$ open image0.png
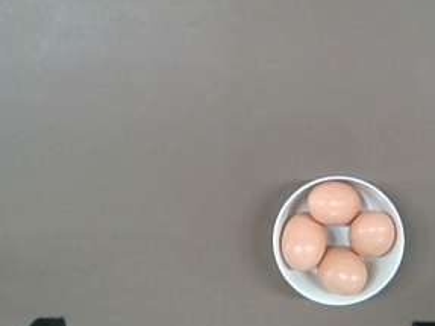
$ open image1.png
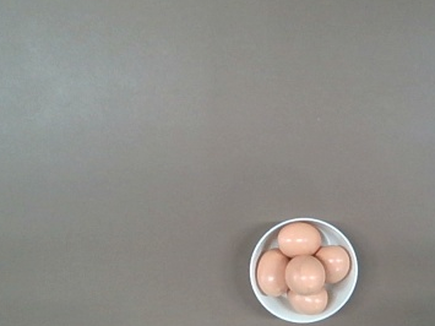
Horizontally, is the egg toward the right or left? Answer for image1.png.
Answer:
Right
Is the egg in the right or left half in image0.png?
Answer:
Right
